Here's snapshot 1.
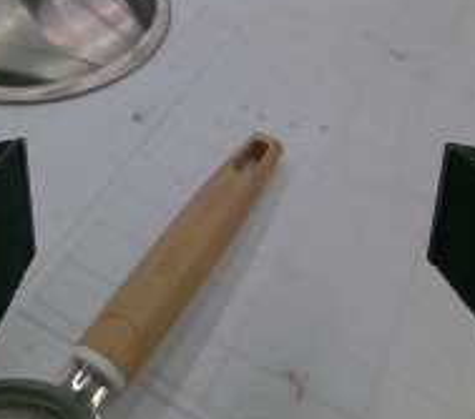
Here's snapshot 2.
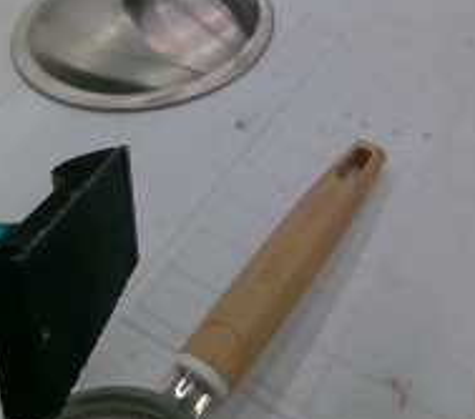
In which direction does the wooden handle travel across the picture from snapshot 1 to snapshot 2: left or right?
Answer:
right
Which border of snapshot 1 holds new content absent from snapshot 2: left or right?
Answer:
right
